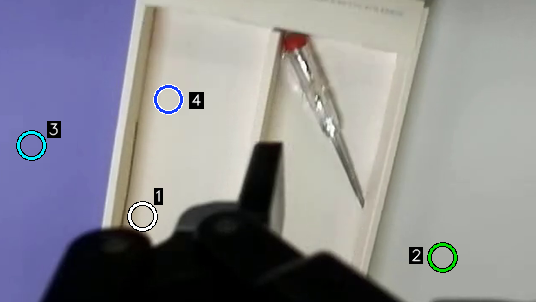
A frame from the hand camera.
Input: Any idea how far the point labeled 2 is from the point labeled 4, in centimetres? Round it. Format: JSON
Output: {"estimate_cm": 23}
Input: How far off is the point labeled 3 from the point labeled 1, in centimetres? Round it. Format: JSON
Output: {"estimate_cm": 9}
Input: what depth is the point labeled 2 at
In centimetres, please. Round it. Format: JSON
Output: {"estimate_cm": 47}
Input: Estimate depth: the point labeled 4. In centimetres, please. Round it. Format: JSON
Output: {"estimate_cm": 43}
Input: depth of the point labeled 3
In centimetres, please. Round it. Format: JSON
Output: {"estimate_cm": 45}
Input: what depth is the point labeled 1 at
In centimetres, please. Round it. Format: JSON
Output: {"estimate_cm": 46}
